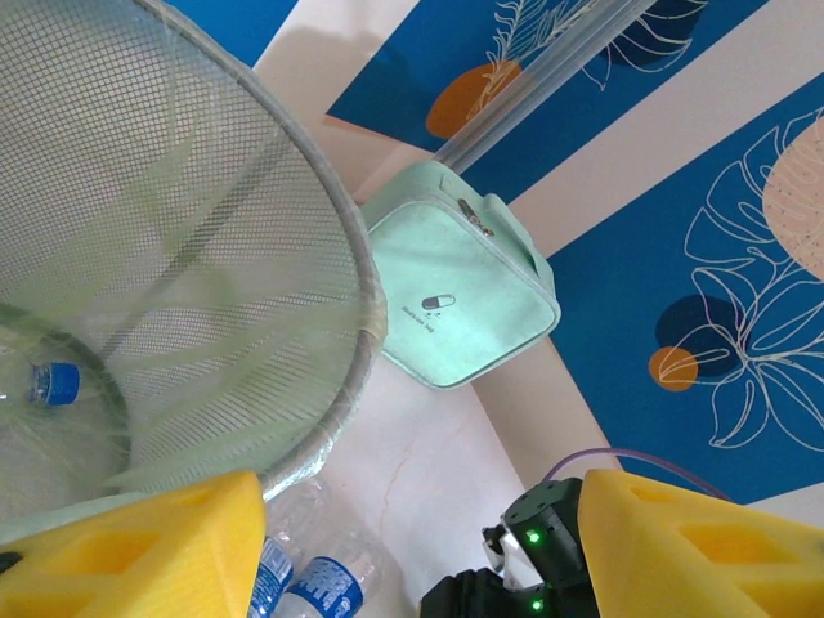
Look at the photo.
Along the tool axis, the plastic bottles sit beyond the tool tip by 7.5 in.
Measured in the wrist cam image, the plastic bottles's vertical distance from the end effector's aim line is 11.7 in down.
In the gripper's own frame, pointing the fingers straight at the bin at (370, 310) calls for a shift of 0.9 in left and 1.2 in down.
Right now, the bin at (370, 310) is 5.9 in from the gripper tips.
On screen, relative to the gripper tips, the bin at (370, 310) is higher.
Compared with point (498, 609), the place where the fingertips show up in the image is higher.
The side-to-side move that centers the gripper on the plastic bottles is 2.8 in left.
